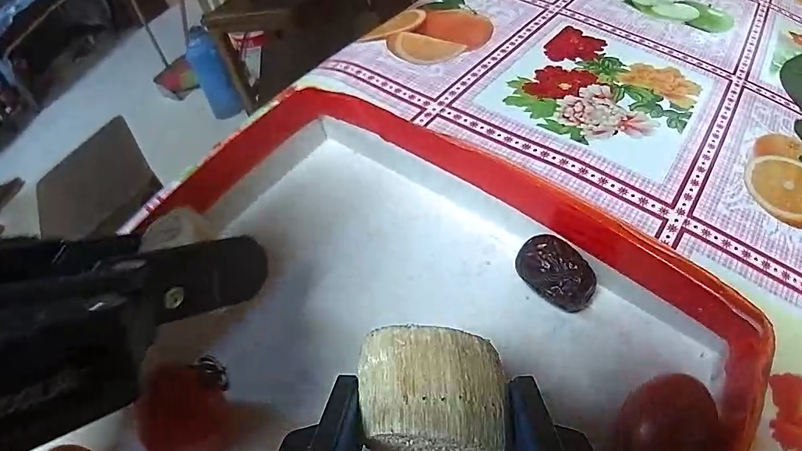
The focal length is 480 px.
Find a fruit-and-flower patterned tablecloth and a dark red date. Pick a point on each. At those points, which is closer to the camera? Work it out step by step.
Fruit-and-flower patterned tablecloth: at (597, 82), depth: about 22.0 cm
Dark red date: at (556, 273), depth: about 14.3 cm
Depths: 14.3 < 22.0
Closer: dark red date
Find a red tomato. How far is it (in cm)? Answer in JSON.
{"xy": [667, 427], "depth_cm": 10.1}
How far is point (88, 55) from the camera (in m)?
2.56
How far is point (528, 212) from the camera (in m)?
0.16
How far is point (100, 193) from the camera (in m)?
0.71
